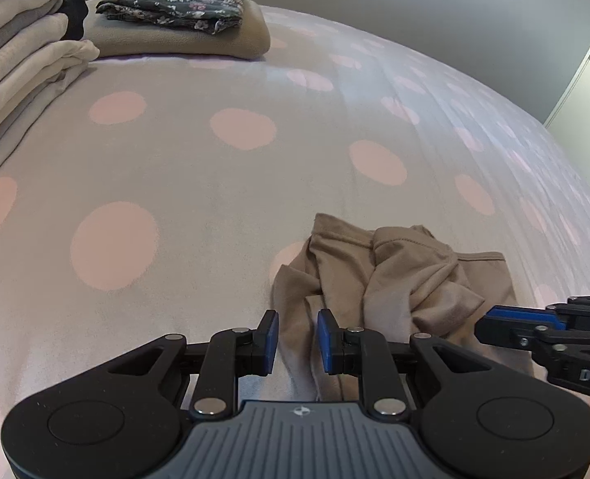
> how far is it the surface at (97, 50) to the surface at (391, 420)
19.6 in
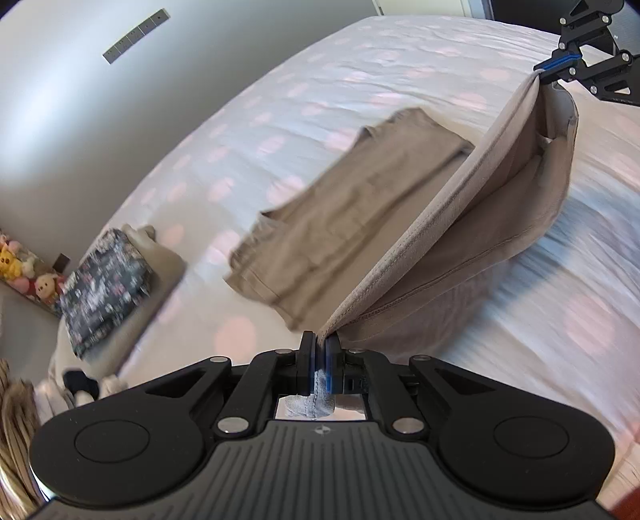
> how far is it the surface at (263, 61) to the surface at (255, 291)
70.4 in
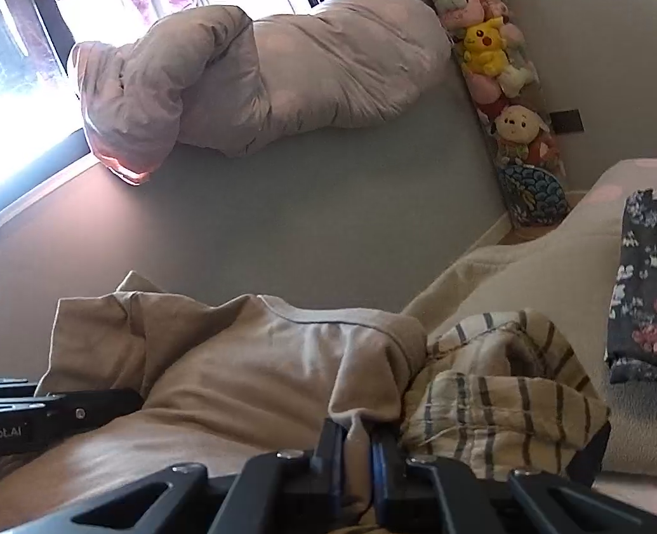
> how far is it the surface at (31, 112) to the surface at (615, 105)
70.0 in
